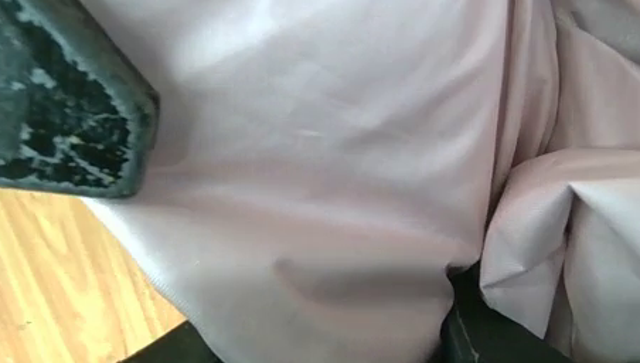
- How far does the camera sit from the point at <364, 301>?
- 0.090 m
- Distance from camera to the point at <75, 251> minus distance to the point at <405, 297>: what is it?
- 0.102 m
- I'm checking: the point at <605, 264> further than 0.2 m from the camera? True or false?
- False
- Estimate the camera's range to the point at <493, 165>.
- 0.094 m
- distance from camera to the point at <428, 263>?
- 0.091 m
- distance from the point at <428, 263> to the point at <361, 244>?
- 0.012 m
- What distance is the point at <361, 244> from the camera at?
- 0.087 m
